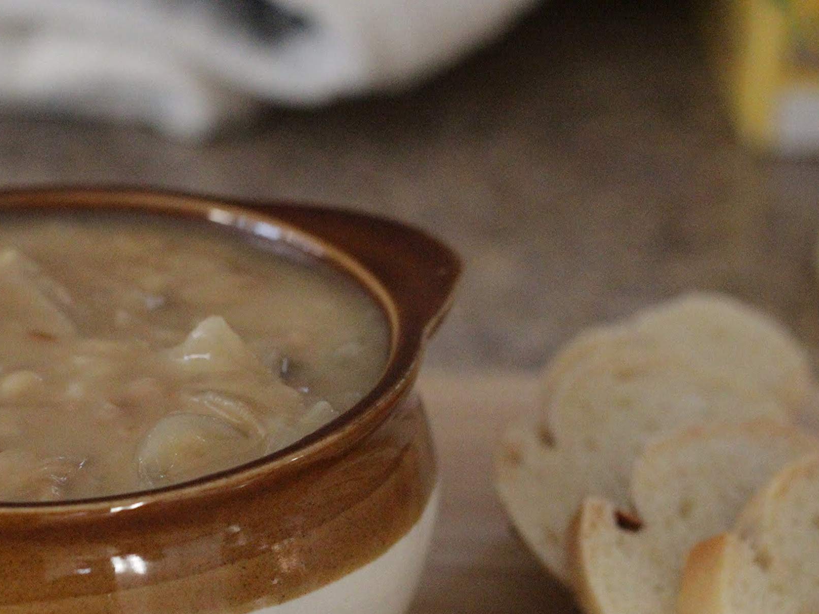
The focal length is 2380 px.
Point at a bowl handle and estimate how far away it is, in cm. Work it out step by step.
Pixel: (385, 256)
Endpoints: (245, 201), (450, 295)
Span in pixels = √((450 - 245)² + (295 - 201)²) = 226 px
Actual span ≈ 3.7 cm
Distance from the camera = focal length · actual span / span in pixels = 2380 · 3.7 / 226 = 39.0 cm
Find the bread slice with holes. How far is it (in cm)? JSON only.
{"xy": [664, 541], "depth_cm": 41.1}
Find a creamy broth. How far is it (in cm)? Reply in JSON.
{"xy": [35, 360], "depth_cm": 37.2}
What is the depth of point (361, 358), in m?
0.376
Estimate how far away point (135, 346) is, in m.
0.376
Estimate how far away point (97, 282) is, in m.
0.404
